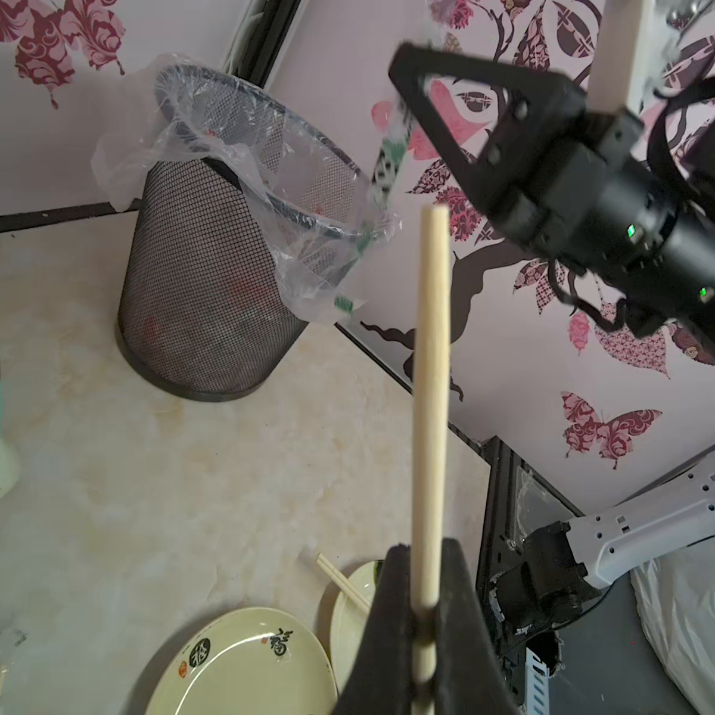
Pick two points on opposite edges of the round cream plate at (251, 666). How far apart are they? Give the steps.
Real size ≈ 12.8 cm
Edges: (173, 661), (328, 661)
Size in the image = 328 − 173 = 155 px
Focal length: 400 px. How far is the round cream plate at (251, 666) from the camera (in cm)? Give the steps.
Depth = focal length × real size ÷ size in the image = 400 × 12.8 ÷ 155 = 33.0 cm
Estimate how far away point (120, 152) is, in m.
0.317
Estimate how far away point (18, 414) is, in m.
0.352
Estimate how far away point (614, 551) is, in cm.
44.8
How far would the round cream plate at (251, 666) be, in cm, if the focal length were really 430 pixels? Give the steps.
Depth = focal length × real size ÷ size in the image = 430 × 12.8 ÷ 155 = 35.5 cm
